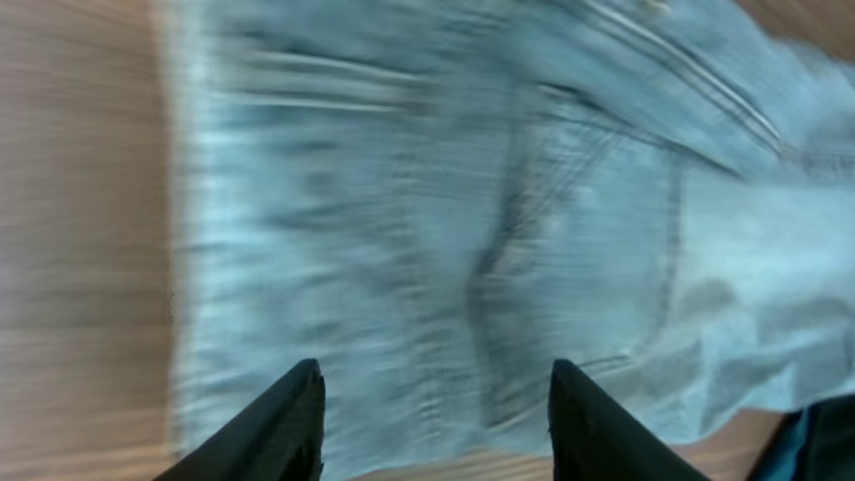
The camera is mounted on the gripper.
Operator: Under 6 cm from my fingertips to the denim? (Y/N)
Robot: N
